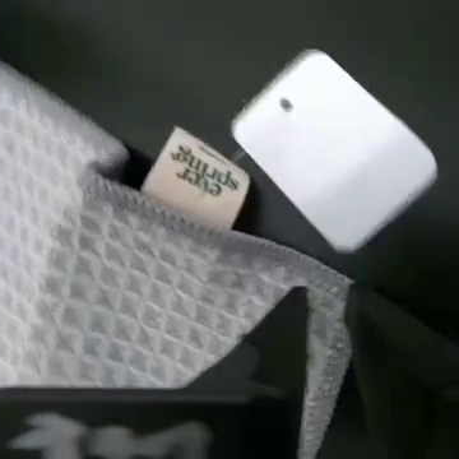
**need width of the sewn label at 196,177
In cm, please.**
About 1.8 cm.

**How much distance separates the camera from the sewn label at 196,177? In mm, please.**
Close to 111 mm.

